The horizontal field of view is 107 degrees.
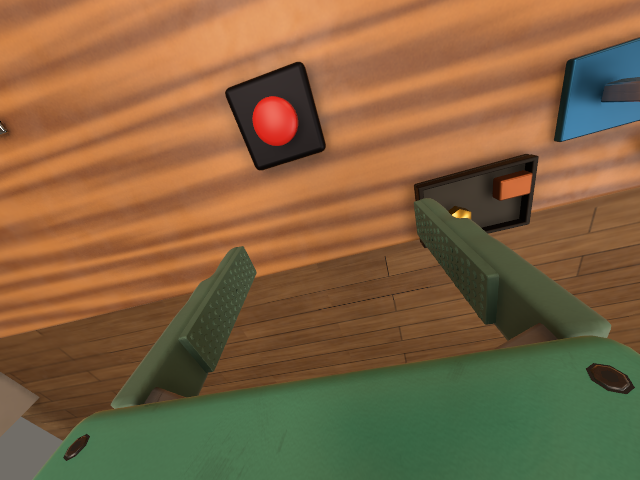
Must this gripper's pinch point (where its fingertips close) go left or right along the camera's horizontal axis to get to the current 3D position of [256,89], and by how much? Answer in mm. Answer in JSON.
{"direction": "left", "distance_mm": 78}

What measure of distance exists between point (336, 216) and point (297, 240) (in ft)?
0.249

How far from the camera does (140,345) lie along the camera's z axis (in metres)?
1.668

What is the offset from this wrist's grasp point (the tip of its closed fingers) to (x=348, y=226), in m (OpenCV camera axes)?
(0.040, -0.022, 0.229)

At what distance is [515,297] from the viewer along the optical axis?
0.066 meters

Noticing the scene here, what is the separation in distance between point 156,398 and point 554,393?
0.095 m

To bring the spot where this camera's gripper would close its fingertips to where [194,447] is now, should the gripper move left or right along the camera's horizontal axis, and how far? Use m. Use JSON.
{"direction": "left", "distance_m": 0.027}

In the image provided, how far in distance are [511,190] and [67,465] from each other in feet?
1.384

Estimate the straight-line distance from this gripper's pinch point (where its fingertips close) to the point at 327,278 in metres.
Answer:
1.227

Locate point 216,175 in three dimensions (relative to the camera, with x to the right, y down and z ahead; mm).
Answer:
(-149, -93, 340)

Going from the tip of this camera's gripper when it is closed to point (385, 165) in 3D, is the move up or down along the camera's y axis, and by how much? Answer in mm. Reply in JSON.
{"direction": "up", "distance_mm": 104}

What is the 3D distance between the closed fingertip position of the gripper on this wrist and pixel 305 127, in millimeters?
200

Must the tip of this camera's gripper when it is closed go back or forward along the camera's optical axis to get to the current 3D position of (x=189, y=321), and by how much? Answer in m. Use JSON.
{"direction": "back", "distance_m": 0.050}

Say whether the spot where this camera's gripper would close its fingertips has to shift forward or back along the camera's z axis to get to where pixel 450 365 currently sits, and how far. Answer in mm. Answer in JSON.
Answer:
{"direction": "back", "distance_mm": 105}

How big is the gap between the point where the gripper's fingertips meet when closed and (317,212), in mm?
223

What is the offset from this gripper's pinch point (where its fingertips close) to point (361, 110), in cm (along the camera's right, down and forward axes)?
(4.7, -16.3, 15.1)

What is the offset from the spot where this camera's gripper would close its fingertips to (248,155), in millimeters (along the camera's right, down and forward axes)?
(-104, -117, 179)

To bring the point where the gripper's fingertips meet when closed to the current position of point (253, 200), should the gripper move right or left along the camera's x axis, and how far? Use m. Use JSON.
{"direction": "left", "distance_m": 0.105}

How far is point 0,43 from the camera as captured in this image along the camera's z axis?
27.1 centimetres

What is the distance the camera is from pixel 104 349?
5.567ft
